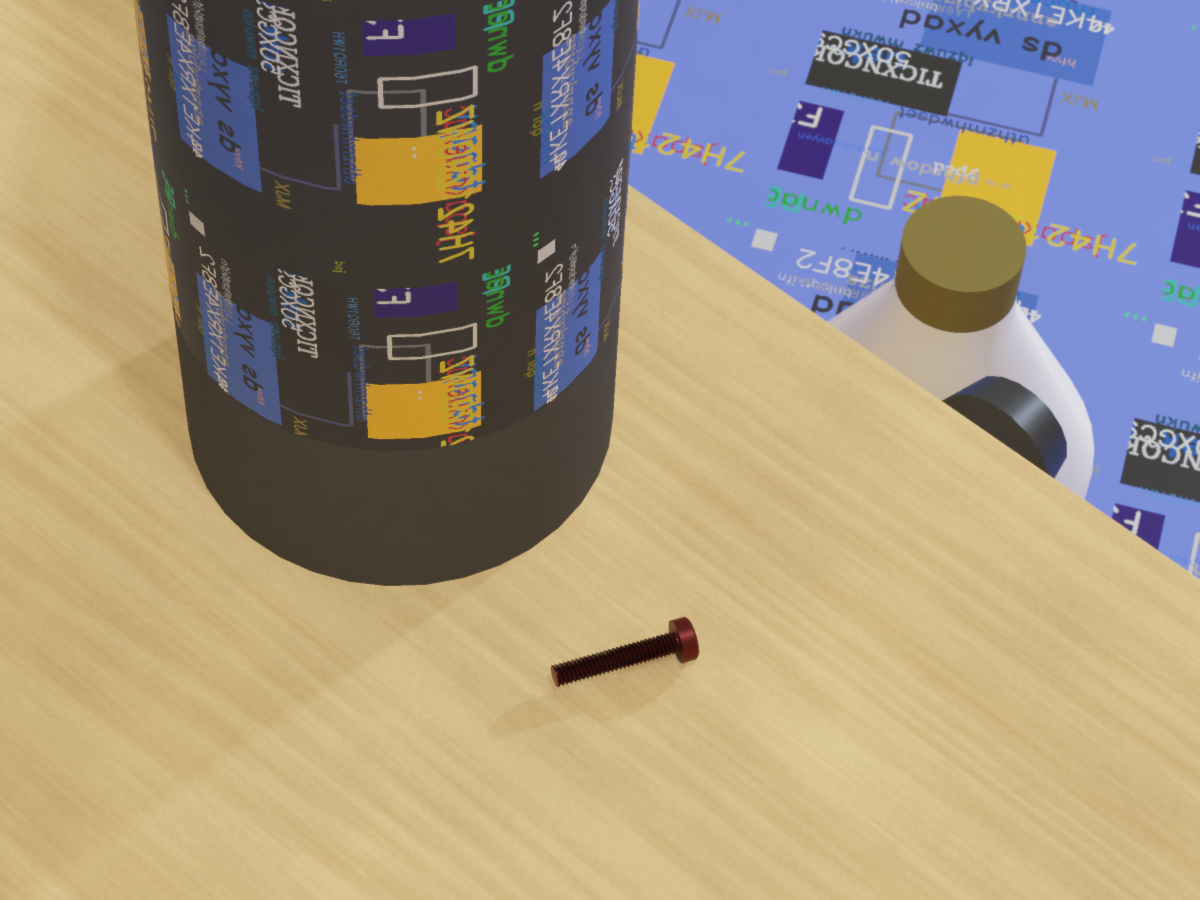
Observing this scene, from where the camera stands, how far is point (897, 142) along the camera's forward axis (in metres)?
1.178

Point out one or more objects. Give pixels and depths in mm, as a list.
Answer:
- bolt (632, 654): 521 mm

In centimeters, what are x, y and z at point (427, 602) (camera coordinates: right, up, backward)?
(-3.0, -2.6, -53.1)

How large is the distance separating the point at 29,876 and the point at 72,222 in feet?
0.448

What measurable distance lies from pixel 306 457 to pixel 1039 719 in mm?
131

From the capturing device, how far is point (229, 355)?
0.496 m

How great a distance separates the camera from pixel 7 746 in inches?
20.17

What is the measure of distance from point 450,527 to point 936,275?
0.248 meters

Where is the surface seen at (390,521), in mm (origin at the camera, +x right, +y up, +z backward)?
(-35, -12, -517)

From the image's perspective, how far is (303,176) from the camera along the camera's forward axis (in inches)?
17.65

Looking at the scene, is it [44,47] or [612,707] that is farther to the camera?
[44,47]

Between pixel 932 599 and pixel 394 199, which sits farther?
pixel 932 599

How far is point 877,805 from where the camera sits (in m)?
0.511

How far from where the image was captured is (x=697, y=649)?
0.521 m

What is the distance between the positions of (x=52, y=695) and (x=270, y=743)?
1.49 inches

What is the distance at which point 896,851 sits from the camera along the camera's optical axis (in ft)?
1.661

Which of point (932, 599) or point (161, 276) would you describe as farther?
point (161, 276)

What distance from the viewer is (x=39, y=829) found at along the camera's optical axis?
0.503m
